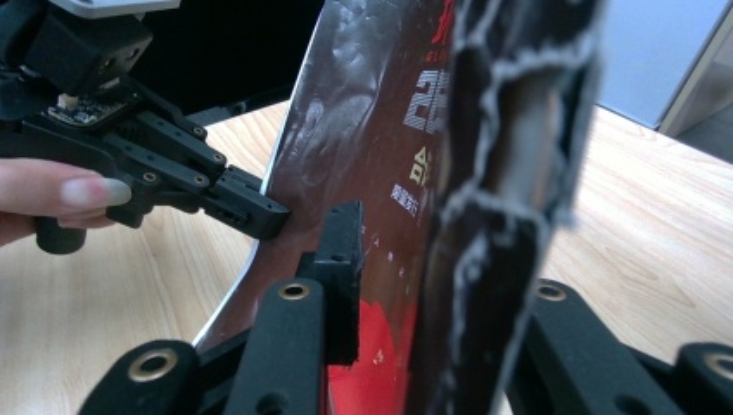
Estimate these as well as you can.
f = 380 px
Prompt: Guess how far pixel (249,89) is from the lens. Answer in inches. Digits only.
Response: 56.1

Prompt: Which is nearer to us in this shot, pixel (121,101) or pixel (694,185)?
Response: pixel (121,101)

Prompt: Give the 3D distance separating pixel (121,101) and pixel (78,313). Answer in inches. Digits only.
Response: 6.5

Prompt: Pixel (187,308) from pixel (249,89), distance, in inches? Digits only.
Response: 51.9

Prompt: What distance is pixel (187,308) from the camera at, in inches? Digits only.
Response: 10.1

